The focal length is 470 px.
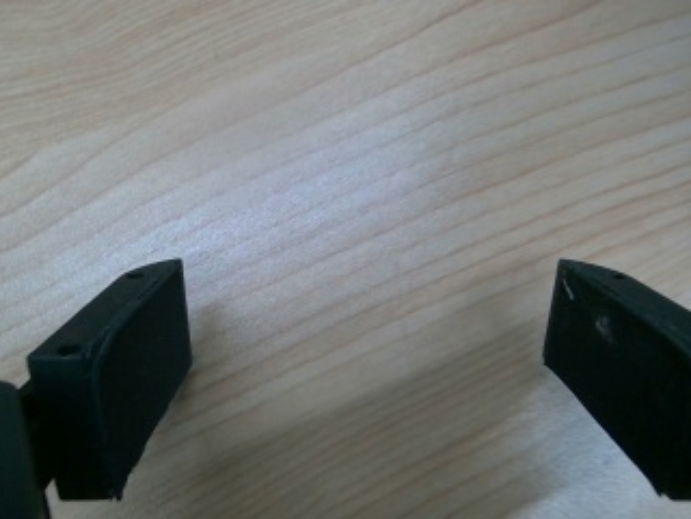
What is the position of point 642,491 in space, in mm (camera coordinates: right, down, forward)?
(62, 49, 101)

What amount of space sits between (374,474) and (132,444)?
2.02 inches

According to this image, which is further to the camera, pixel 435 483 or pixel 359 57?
pixel 359 57

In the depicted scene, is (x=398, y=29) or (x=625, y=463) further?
(x=398, y=29)

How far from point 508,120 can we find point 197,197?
8.3 cm

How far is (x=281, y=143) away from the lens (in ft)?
0.390

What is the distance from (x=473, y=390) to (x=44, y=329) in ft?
0.318

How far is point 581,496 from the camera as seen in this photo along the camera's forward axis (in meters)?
0.100

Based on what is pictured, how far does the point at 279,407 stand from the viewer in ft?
0.330

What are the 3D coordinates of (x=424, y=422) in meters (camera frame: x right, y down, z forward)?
(0.017, 0.035, 0.102)

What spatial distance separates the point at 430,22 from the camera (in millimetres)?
133

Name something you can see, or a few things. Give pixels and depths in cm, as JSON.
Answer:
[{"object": "bare wood grain", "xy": [318, 163], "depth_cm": 11.8}]

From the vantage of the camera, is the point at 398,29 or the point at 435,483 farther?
the point at 398,29

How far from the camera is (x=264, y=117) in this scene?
4.76 inches

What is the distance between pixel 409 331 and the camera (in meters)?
0.107

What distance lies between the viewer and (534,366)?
0.350 feet

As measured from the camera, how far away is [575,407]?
105 mm

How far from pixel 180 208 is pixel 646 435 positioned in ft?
0.333
